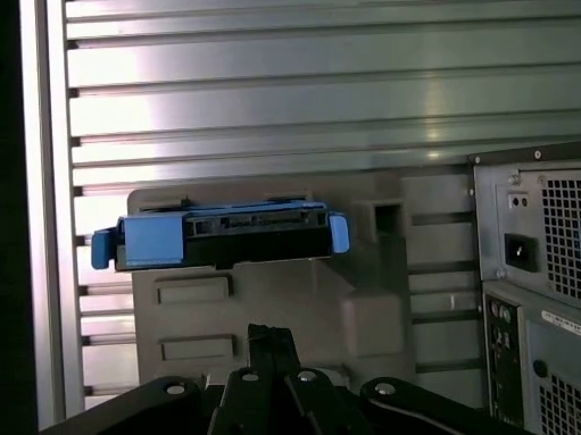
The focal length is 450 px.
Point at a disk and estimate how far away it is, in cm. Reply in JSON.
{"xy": [222, 236], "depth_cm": 20.6}
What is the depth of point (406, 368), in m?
0.354
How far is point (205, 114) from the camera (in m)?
0.364
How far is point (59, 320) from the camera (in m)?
0.361
